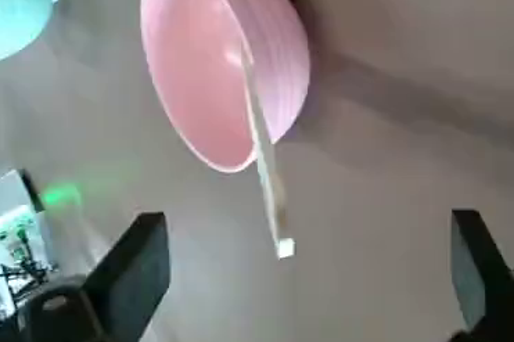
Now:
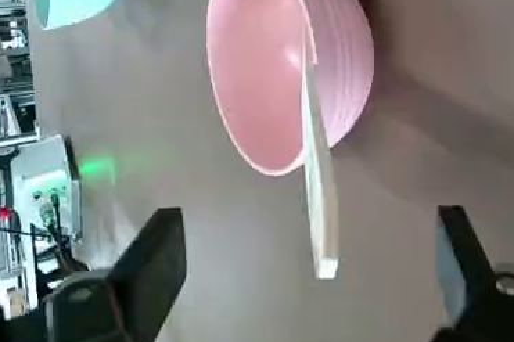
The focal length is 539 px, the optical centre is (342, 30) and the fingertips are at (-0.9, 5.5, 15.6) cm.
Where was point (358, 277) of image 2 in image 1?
[325, 257]
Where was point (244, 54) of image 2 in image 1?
[185, 63]
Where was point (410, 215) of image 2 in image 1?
[367, 186]
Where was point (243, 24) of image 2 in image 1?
[178, 34]
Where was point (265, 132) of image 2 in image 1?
[218, 132]
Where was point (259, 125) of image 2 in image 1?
[211, 126]
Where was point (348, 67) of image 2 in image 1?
[284, 59]
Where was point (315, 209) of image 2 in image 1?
[268, 196]
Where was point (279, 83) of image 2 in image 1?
[224, 84]
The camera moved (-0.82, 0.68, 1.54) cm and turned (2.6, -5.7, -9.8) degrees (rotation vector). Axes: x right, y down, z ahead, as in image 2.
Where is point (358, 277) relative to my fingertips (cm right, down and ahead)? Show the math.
Same point in image 1: (325, 257)
Lens distortion: small, but the parallax is too slight for a reliable depth
Estimated depth ≈ 31.8 cm
Right of the camera ≈ 0.9 cm
Down from the camera ≈ 14.8 cm
From the fingertips = (right, down, depth) - fingertips = (0.9, 14.8, 31.8) - (-0.9, 5.5, 15.6) = (1.8, 9.3, 16.2) cm
Between the fingers? no
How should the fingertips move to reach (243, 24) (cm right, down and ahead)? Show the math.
Same point in image 1: (178, 34)
Lens distortion: small
Corrected for the turn = (178, 34) rotated by (-2.6, 5.7, 9.8) degrees = (234, 35)
Parallax in y = 35 - 24 = 11 px
Pixels from centre = 35 - 30 = 5 px
Depth = (focal length × move down - pixels from centre × move ahead) / parallax = (539 × 0.68 - 5 × 1.54) / 11 = (366.52 - 7.7) / 11 = 358.82 / 11 = 32.6 cm
Right of the camera = (x - centre x) × depth / focal length = (243 - 342) × 32.6 / 539 = -6.0 cm
Down from the camera = (y - centre y) × depth / focal length = (24 - 30) × 32.6 / 539 = -0.4 cm
From the fingertips = (right, down, depth) - fingertips = (-6.0, -0.4, 32.6) - (-0.9, 5.5, 15.6) = (-5.1, -5.9, 17.0) cm
Between the fingers? no
